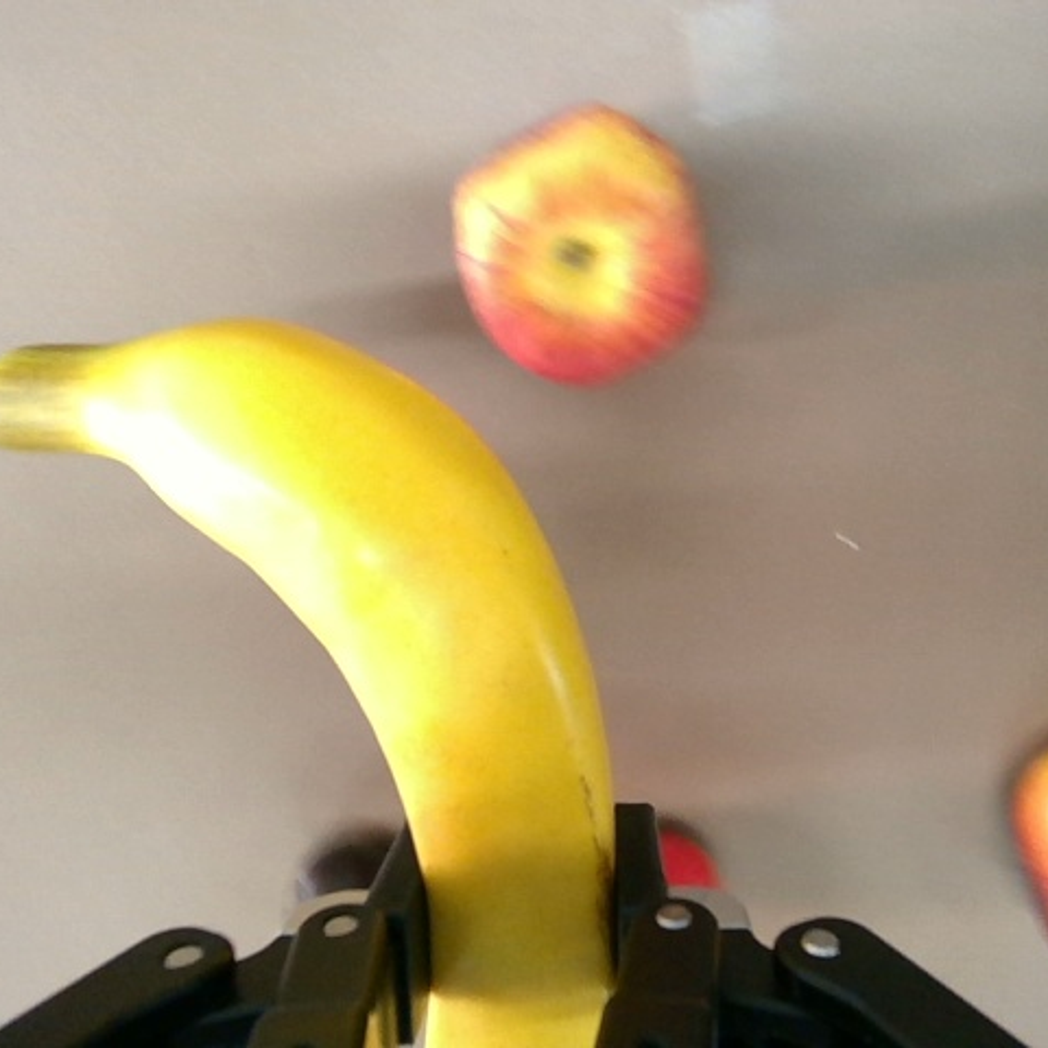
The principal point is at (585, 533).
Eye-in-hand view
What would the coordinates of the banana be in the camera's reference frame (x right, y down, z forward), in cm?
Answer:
(-3.7, -0.9, 12.2)
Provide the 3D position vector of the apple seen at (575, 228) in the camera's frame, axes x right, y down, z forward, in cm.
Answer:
(-0.3, -7.9, 21.8)
